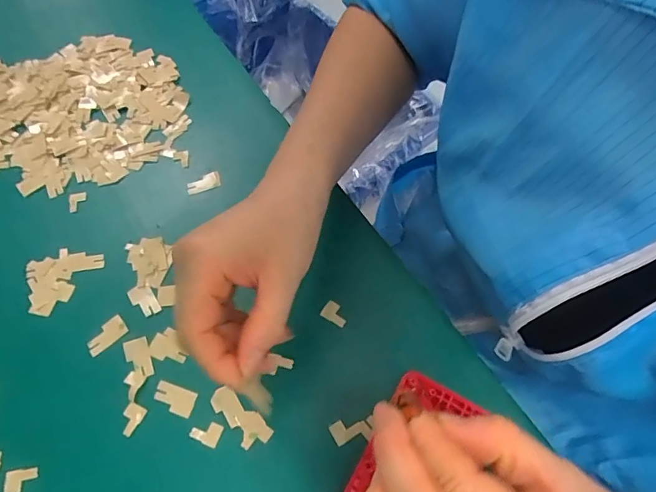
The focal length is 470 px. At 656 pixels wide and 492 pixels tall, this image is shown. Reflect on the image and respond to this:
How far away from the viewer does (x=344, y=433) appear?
290 mm

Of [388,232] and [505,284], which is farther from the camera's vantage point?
[388,232]

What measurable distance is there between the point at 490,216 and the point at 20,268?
338mm

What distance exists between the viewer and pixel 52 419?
11.77 inches

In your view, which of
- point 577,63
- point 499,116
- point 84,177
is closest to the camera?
point 577,63

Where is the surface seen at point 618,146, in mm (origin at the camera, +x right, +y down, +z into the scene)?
(131, -45, 212)

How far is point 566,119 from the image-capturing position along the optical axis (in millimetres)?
229

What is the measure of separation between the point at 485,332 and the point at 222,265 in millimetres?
224

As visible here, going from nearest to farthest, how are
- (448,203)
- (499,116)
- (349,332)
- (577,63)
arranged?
(577,63) < (499,116) < (448,203) < (349,332)

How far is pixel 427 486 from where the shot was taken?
159 mm

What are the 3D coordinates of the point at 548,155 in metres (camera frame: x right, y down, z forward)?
(0.112, -0.046, 0.239)

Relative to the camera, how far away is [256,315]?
9.26 inches

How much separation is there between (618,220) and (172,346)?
0.889 feet

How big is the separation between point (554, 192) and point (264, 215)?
148 mm

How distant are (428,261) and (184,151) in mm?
226

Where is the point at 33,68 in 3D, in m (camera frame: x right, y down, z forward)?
(-0.280, -0.169, 0.448)

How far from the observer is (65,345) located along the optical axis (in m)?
0.32

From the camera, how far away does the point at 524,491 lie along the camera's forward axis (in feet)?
0.57

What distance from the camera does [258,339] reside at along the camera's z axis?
0.23 metres

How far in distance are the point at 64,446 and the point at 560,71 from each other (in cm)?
35.1

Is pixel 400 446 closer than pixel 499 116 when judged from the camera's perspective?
Yes

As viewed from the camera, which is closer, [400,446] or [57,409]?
[400,446]

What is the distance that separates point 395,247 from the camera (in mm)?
424
